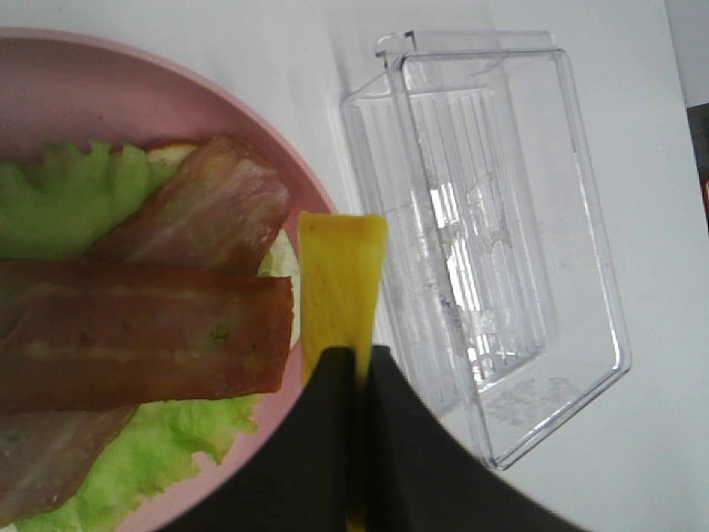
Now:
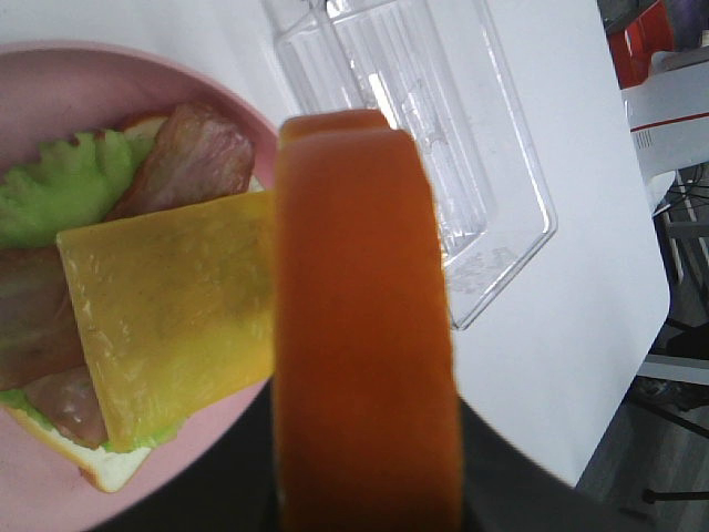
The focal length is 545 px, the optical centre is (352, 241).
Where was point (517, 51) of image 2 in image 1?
[601, 167]
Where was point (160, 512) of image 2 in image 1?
on the gripper
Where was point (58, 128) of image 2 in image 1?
[79, 136]
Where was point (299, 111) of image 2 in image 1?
[351, 178]
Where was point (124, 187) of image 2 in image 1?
[130, 212]
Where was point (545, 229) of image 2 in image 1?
[615, 366]
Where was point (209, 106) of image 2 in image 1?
[251, 145]
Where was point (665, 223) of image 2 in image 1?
out of view
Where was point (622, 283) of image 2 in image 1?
[693, 450]
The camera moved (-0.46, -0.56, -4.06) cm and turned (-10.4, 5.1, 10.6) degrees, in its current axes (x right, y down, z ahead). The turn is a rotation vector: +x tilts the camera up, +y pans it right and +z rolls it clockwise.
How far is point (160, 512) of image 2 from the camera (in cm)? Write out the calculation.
Match in image 1: it moves with the camera, so can't triangulate
Depth by eye ~ 6.3 cm
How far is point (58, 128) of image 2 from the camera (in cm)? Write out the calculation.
Match in image 1: (79, 136)
Lens distortion: small
With the camera's turn undone = (79, 136) rotated by (10.4, -5.1, -10.6) degrees = (-25, 84)
Shift in x = -25 - 58 = -83 px
Pixels from centre = -25 - 352 = -377 px
Depth = (focal length * move right - pixels from centre * move ahead) / shift = (545 * (-0.46) - (-377) * (-4.06)) / (-83) = (-250.7 - 1530.62) / (-83) = -1781.32 / (-83) = 21.5 cm
